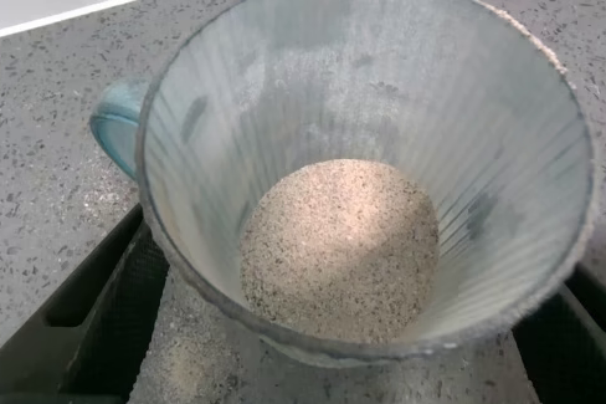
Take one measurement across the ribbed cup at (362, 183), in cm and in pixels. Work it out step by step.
Real span ≈ 8.0 cm
Endpoints: (138, 183), (596, 183)
Apparent span = 596 − 138 = 458 px
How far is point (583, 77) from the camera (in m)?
0.214
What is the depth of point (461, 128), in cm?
11.0
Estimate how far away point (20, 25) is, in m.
0.238
